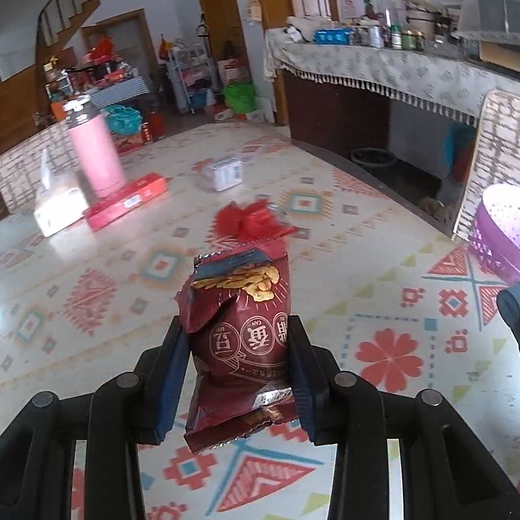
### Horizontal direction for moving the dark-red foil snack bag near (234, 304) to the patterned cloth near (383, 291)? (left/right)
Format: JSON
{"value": "right"}

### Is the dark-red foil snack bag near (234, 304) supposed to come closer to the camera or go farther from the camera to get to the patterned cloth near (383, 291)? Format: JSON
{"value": "farther"}

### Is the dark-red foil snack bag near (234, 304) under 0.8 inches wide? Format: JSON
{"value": false}

